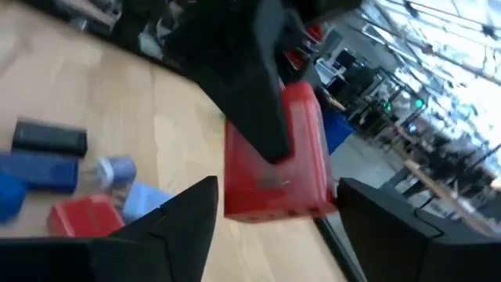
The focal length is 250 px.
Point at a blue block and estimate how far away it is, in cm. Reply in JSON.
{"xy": [12, 189], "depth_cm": 18.9}
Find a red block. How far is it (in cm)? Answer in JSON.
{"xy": [86, 216], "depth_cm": 21.2}
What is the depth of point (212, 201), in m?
0.094
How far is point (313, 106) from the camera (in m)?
0.100
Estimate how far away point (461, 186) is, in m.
2.529
